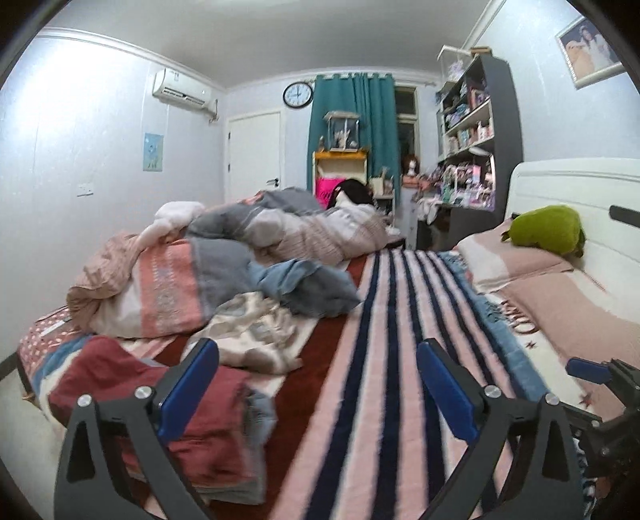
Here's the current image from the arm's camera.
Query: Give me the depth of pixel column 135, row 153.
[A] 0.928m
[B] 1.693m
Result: B
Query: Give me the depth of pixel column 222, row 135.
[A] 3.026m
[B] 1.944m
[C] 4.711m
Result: A
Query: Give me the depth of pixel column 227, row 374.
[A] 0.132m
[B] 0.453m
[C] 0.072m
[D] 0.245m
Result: D
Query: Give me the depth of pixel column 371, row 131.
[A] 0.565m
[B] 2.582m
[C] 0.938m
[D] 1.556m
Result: B
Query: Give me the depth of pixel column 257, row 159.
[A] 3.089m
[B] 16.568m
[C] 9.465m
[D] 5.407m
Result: A
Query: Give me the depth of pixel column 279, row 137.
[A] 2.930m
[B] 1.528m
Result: A
